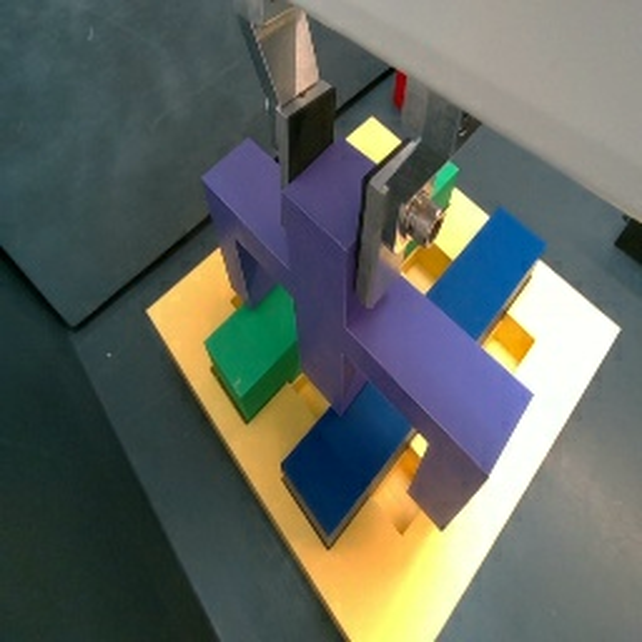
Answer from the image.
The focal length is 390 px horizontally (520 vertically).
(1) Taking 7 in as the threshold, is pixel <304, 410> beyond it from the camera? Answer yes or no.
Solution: yes
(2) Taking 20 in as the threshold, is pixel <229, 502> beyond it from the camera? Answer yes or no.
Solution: no
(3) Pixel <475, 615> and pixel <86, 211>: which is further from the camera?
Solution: pixel <86, 211>
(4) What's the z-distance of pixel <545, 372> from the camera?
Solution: 9.8 in
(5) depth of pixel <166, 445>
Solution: 11.4 in
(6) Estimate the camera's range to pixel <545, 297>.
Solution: 10.7 in
